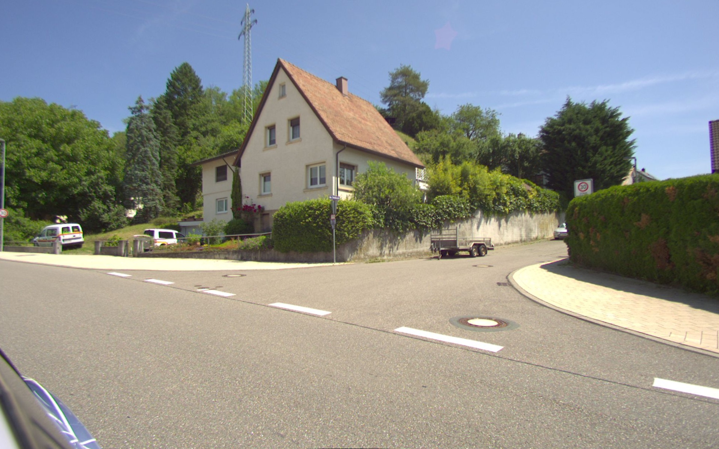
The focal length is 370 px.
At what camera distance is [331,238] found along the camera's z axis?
16.4 metres

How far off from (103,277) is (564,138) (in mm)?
34736

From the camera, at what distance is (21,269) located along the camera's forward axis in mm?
15621

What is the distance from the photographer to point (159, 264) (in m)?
16.2

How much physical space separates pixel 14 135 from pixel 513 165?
46095 mm

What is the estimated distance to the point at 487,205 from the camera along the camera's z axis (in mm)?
24049

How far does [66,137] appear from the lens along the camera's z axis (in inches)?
1393

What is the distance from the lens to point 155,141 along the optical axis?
38.8 meters

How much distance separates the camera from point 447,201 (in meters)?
21.6

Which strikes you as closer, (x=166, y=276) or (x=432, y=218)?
(x=166, y=276)

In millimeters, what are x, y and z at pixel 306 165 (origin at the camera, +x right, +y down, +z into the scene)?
(-2574, -3060, 20281)

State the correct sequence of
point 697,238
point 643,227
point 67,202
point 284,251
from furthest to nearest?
1. point 67,202
2. point 284,251
3. point 643,227
4. point 697,238

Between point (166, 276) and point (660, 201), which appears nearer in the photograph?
point (660, 201)

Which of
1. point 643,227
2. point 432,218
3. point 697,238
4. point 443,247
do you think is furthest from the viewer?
point 432,218

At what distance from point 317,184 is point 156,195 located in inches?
1096

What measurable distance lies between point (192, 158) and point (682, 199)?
43.3m

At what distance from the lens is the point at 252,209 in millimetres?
22796

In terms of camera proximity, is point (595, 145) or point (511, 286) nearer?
point (511, 286)

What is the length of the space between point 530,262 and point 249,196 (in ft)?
53.6

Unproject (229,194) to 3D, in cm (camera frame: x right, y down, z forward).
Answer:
(-996, -228, 2982)

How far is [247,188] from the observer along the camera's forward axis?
77.6ft

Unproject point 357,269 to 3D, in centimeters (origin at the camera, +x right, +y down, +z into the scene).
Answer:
(14, 169, 1395)

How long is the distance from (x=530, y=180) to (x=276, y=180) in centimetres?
2636
